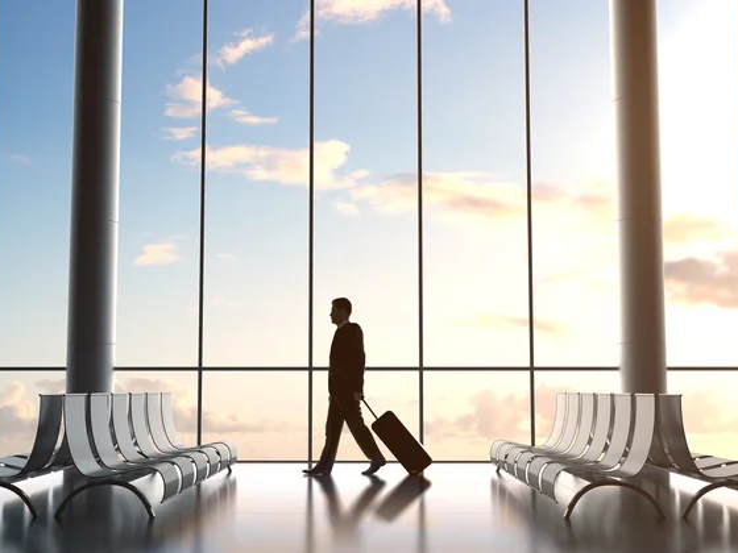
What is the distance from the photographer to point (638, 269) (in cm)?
1063

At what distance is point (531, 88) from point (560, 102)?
91 centimetres

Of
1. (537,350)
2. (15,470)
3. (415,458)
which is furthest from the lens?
(537,350)

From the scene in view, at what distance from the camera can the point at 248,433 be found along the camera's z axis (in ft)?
34.2

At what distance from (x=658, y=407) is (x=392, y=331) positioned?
6218 mm

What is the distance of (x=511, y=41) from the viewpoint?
457 inches

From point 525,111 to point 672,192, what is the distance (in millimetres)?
2352

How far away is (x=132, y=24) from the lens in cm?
1407

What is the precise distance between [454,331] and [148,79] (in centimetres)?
607

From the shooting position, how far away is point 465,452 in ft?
35.4

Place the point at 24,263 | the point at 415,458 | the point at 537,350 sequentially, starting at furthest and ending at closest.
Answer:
the point at 24,263 → the point at 537,350 → the point at 415,458

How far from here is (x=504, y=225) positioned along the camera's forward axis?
1461 cm

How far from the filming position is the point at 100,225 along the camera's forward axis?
415 inches

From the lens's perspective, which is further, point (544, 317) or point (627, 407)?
point (544, 317)

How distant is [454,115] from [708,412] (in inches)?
200

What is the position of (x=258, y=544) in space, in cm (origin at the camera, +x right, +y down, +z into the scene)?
(-58, 142, 507)

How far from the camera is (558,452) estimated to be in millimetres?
8353

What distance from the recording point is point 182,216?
1188cm

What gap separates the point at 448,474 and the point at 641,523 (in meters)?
3.58

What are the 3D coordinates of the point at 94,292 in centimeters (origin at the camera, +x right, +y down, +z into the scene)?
(-301, 18, 1049)

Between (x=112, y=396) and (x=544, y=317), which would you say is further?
(x=544, y=317)

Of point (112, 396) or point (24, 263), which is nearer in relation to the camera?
point (112, 396)

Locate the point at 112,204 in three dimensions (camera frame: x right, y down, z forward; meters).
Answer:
(-2.86, -0.80, 10.70)
